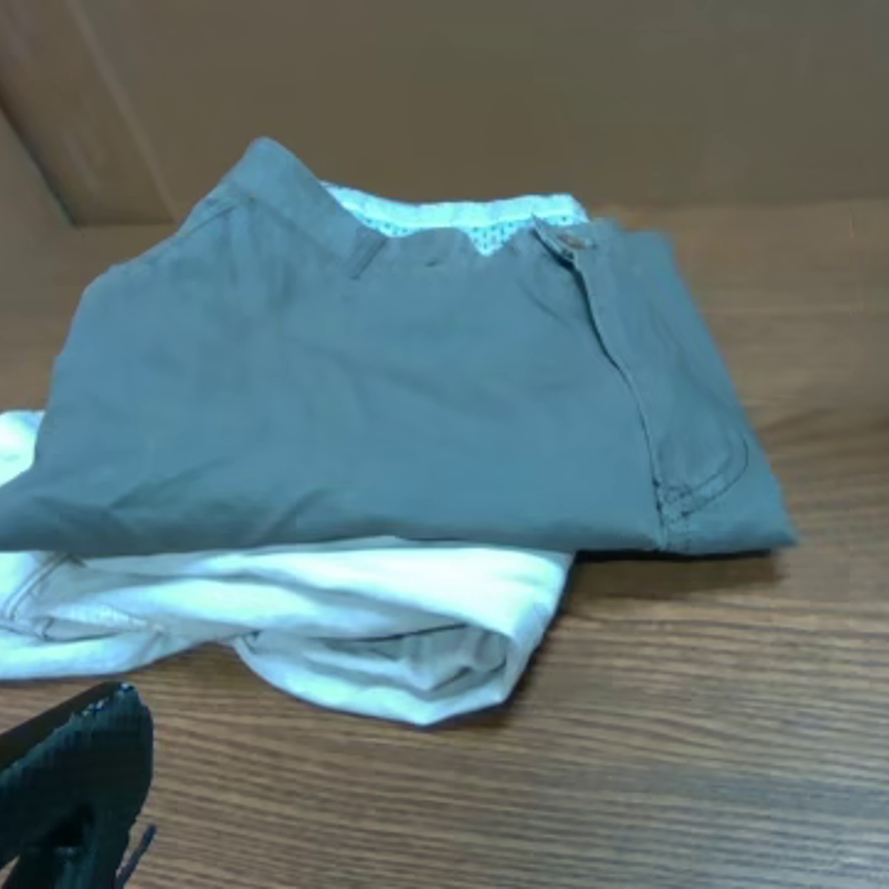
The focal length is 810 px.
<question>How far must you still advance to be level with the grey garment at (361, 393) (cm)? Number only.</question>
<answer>22.2</answer>
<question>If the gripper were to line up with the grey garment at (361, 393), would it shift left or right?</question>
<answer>left</answer>
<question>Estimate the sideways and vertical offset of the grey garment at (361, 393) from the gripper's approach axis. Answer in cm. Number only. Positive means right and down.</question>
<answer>[-6.9, 4.8]</answer>
